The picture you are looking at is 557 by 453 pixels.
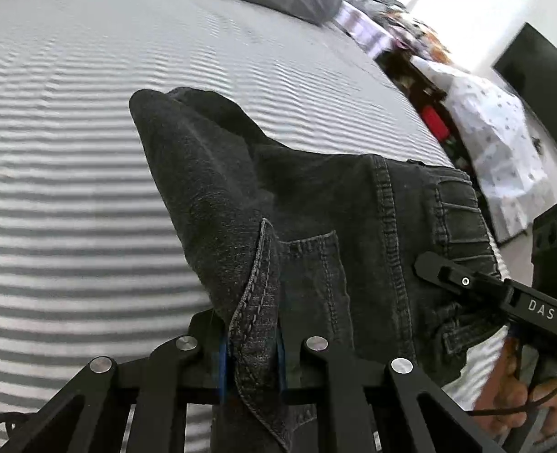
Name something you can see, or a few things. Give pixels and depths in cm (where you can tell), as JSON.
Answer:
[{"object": "dark screen", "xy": [554, 99]}, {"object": "striped bed", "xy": [44, 181], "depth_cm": 18.5}]

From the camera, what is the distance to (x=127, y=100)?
10.82 inches

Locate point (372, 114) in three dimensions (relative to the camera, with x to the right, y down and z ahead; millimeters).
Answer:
(221, -252, 578)

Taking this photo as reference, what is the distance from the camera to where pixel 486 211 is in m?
1.264

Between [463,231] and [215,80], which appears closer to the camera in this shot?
[463,231]

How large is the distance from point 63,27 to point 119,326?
0.516m

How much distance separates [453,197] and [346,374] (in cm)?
18.6

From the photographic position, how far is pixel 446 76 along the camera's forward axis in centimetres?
132.2

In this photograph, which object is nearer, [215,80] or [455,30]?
[215,80]

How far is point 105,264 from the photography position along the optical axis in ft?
0.610

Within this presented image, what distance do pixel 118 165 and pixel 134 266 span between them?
105 mm

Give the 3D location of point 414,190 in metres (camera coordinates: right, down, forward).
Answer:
(0.105, -0.026, 0.195)

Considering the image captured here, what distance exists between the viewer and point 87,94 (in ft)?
0.823

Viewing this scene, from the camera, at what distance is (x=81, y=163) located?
0.213 meters

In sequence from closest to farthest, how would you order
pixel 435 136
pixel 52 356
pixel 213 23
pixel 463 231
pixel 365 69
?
pixel 52 356, pixel 463 231, pixel 213 23, pixel 365 69, pixel 435 136

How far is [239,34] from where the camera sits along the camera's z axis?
19.84 inches

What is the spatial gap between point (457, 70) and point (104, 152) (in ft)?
6.563

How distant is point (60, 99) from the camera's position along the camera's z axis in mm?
229
